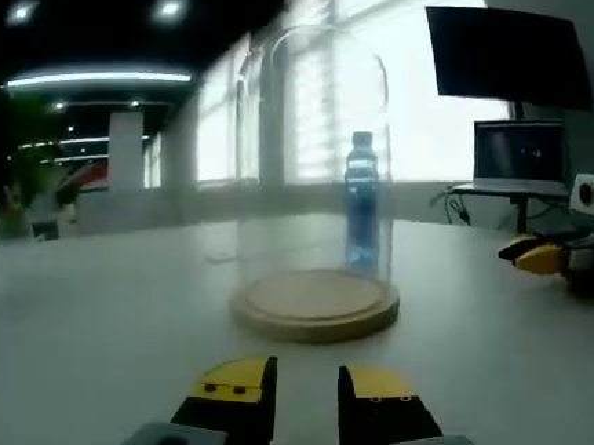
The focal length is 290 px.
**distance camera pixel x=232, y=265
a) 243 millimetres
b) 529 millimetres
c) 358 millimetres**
b)

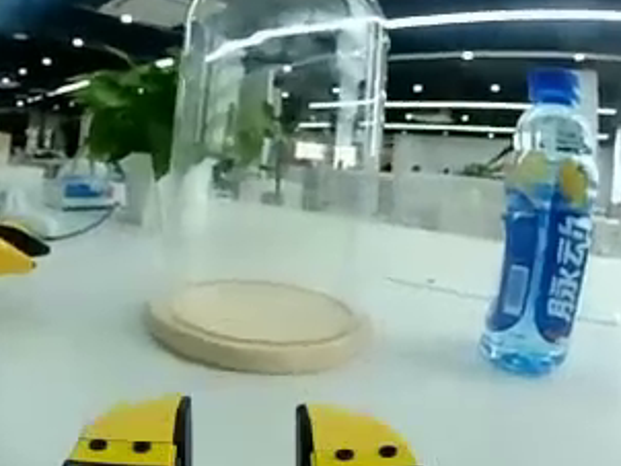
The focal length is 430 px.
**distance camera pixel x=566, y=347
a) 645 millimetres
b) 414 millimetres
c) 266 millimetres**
c)

